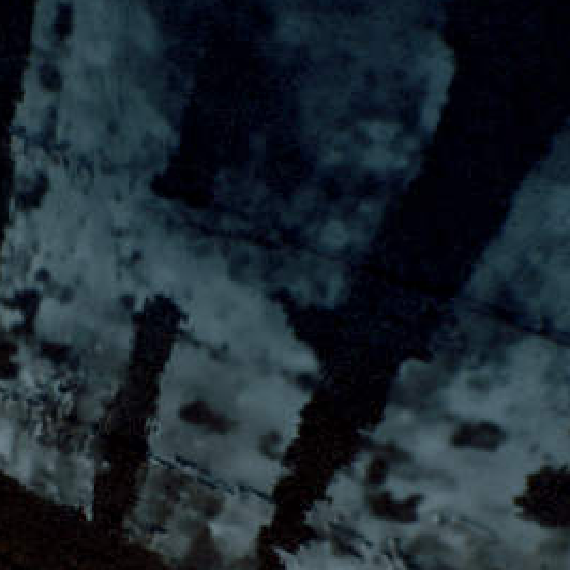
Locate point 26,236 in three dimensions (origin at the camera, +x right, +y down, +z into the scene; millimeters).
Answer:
(-332, -61, 863)

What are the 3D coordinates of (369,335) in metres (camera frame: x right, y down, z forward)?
(0.09, 0.06, 0.79)

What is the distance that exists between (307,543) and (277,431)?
0.16 m

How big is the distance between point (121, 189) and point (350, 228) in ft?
0.88

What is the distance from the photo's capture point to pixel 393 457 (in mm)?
812

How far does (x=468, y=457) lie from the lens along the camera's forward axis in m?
0.79

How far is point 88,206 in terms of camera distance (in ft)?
2.73

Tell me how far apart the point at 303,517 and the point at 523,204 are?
0.44 m

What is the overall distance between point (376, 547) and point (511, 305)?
13.1 inches

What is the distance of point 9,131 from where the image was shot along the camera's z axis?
0.84 m

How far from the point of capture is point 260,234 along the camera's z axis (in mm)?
792

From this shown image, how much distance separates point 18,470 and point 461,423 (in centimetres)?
63

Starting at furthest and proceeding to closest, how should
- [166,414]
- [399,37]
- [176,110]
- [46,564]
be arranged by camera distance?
[46,564] → [166,414] → [176,110] → [399,37]

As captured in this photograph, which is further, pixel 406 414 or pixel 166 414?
pixel 166 414

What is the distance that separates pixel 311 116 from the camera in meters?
0.75

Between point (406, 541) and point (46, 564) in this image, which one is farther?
point (46, 564)

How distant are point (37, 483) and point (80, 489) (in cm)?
8

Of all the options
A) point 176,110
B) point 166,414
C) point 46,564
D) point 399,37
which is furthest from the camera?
point 46,564

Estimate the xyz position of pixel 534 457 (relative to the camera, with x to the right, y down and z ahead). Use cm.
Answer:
(26, 19, 78)

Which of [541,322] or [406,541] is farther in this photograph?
[406,541]

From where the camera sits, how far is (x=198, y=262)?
2.68ft

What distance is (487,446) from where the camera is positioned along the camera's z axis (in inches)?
30.9

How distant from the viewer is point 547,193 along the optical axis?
0.72m
